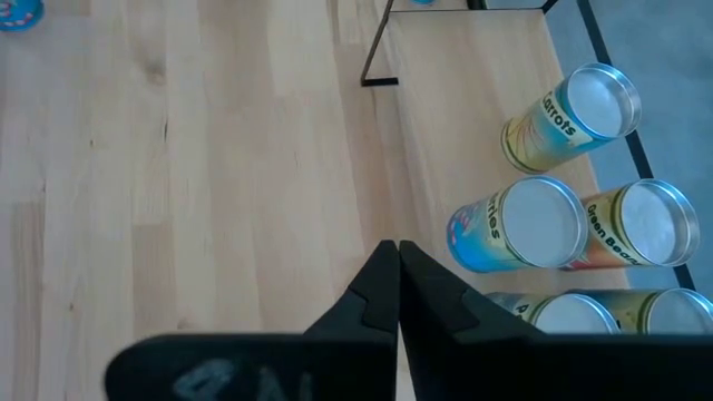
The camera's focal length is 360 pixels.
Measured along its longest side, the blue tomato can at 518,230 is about 4.4 inches.
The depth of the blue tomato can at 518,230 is 10.0 inches.
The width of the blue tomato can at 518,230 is 2.4 inches.
